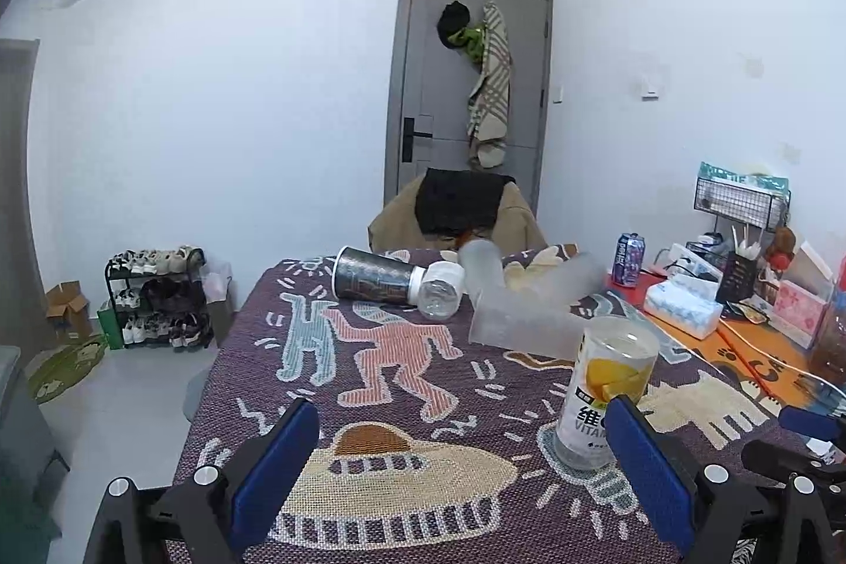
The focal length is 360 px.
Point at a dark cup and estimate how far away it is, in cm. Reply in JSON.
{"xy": [373, 282], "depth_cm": 54.0}
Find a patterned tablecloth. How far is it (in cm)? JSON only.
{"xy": [402, 486], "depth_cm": 26.1}
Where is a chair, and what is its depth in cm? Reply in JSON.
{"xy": [397, 219], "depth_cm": 120.8}
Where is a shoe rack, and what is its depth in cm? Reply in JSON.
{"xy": [156, 299], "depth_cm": 142.4}
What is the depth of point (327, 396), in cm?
35.5
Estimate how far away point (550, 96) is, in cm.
179.4
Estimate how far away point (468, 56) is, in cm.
161.2
